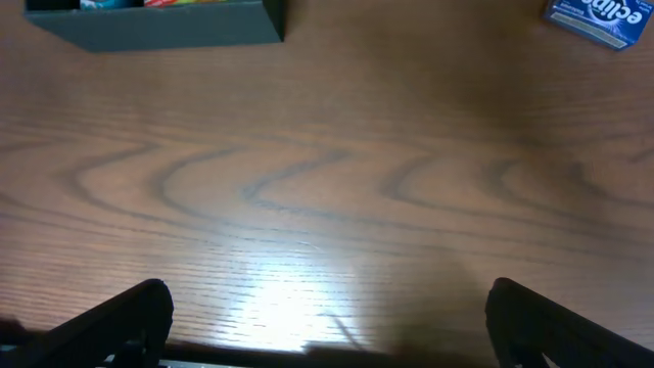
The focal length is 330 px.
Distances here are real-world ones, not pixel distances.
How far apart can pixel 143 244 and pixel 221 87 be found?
0.179m

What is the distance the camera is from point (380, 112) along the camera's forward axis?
320 millimetres

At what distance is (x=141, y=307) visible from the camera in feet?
0.267

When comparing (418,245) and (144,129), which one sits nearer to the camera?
(418,245)

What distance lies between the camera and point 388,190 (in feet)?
1.045

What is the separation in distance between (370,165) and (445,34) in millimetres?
144

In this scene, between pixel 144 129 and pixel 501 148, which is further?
pixel 144 129

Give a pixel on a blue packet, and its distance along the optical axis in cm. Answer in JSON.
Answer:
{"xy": [599, 18], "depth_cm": 28.4}

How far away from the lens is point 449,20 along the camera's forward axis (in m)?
0.316

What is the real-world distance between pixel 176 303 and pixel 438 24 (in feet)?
1.240

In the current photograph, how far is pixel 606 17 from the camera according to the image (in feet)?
0.929

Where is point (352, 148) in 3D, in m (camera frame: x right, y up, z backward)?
(0.027, 0.033, -0.322)

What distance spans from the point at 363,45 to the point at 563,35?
187 mm

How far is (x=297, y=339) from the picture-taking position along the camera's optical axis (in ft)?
1.060

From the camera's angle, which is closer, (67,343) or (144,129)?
(67,343)

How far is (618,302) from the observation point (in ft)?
0.985

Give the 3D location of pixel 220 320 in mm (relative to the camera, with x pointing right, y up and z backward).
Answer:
(-104, -137, -329)

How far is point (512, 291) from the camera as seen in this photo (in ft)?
0.271
